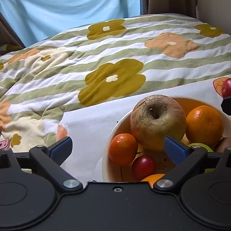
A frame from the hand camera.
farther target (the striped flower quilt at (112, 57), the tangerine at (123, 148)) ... the striped flower quilt
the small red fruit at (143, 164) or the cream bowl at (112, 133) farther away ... the cream bowl
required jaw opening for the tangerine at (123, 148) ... 3.4 centimetres
